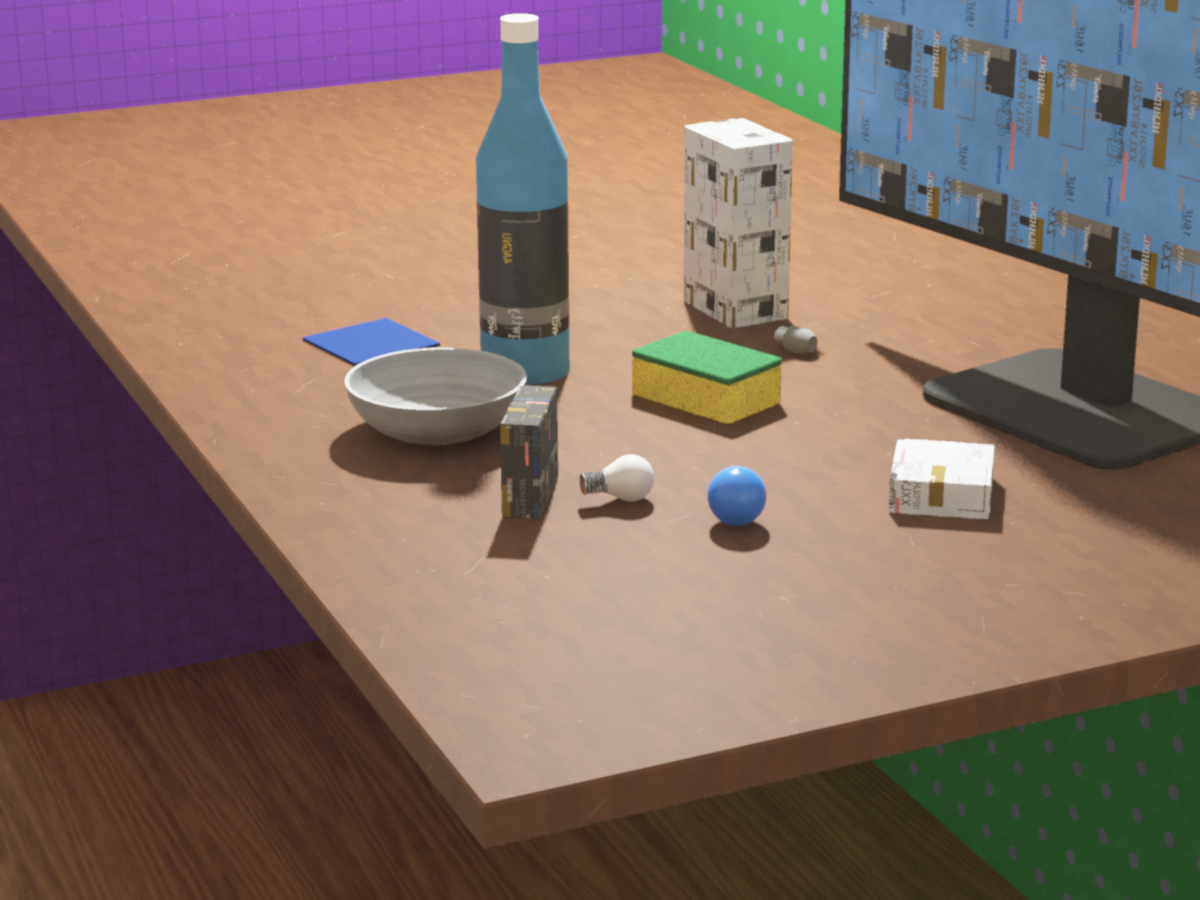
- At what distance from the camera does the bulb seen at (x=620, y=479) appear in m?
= 1.81
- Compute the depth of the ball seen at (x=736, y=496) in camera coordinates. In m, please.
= 1.76
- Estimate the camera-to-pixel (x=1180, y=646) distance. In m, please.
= 1.60
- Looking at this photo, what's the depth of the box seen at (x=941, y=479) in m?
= 1.80
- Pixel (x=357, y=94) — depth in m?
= 3.05
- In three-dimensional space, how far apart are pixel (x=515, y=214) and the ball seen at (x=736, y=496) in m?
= 0.38
